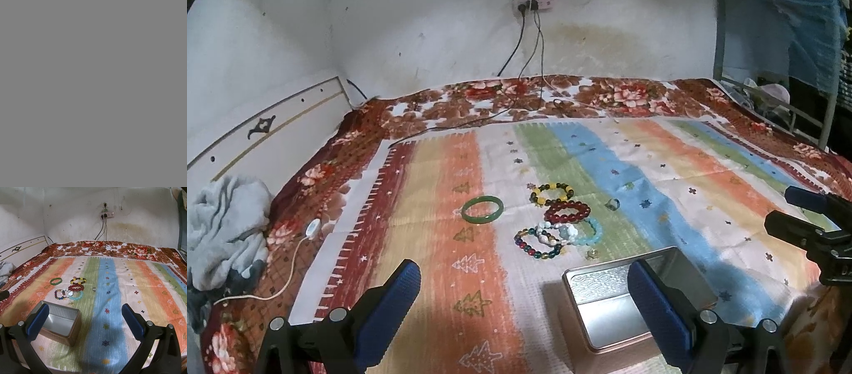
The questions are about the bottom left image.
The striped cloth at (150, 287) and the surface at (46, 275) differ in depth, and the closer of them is the striped cloth at (150, 287).
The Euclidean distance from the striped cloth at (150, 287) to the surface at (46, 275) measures 65.1 cm.
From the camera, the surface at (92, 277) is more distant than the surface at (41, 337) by 30.6 cm.
